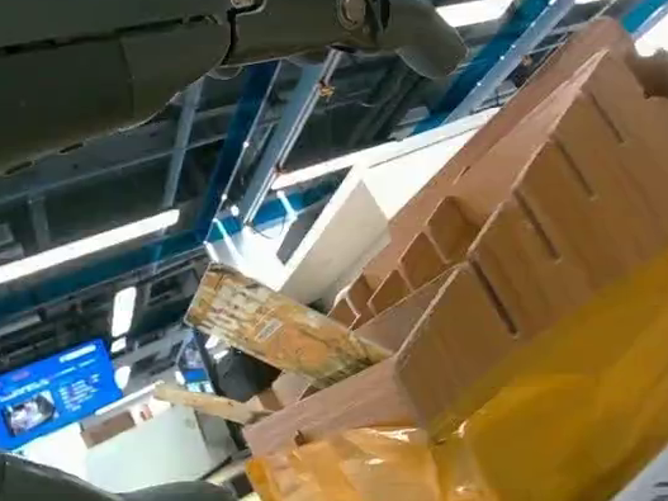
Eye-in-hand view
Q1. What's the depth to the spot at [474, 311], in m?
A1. 0.127

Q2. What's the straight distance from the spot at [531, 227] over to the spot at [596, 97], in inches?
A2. 2.0

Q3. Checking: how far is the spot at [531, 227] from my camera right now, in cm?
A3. 13.9

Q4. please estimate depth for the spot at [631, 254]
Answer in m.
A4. 0.148

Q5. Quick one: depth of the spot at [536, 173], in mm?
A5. 145

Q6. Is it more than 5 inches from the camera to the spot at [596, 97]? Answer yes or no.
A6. yes

